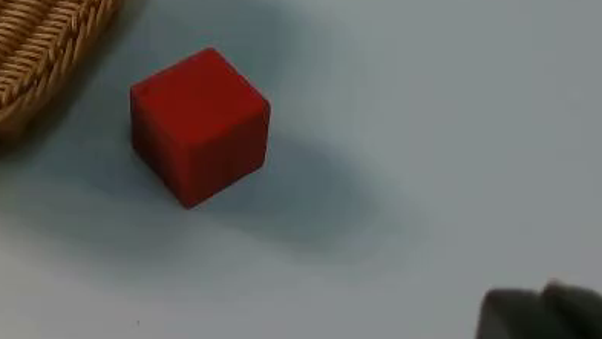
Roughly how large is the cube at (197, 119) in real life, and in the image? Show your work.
Physical size: about 6.7 cm
Endpoints: (167, 67), (234, 181)
Size in the image = sqrt((234 - 167)^2 + (181 - 67)^2) = 132 px
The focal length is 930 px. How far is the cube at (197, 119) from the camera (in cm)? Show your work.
Distance from the camera = focal length * physical size / size in the image = 930 * 6.7 / 132 = 47.2 cm
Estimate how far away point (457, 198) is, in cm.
47.4
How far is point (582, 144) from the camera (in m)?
0.499
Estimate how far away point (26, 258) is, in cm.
44.8
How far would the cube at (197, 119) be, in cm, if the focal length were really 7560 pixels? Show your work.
Distance from the camera = focal length * physical size / size in the image = 7560 * 6.7 / 132 = 383.7 cm
